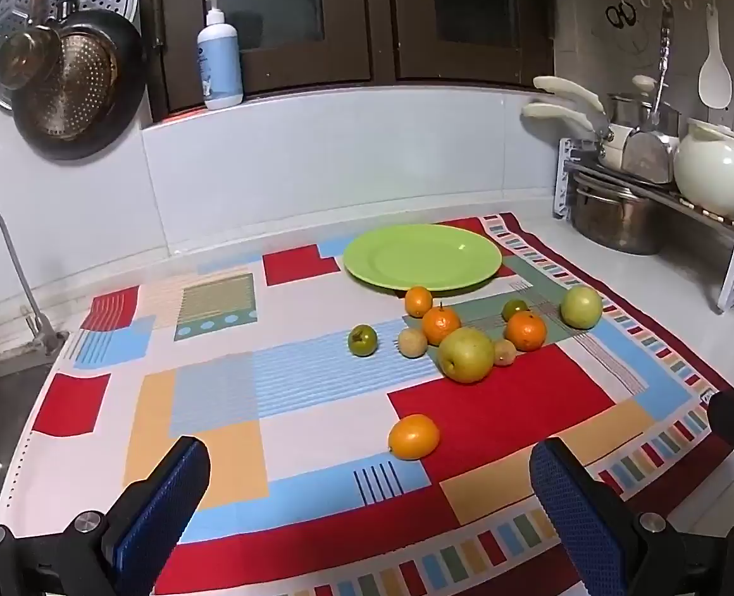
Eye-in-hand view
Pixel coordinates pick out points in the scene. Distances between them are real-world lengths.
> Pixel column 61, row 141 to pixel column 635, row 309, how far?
31.8 inches
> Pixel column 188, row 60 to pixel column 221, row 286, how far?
14.5 inches
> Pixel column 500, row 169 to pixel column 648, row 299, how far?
13.9 inches
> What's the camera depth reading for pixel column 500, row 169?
26.0 inches
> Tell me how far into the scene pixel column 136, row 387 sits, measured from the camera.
13.9 inches
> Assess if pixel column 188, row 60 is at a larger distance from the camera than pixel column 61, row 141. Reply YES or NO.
YES
